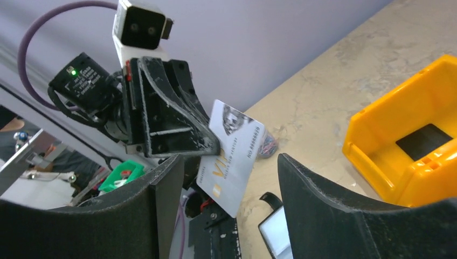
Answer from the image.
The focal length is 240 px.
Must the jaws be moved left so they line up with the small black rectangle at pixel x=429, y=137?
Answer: No.
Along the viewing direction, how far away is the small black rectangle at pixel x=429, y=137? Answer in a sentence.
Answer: The camera sees the small black rectangle at pixel x=429, y=137 at a depth of 325 mm.
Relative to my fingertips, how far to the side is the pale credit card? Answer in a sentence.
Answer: The sideways correction needed to align the end effector with the pale credit card is 4 mm to the left.
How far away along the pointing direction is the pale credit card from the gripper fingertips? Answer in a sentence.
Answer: Projected onto the approach axis, the distance from the fingertips to the pale credit card comes to 17 mm.
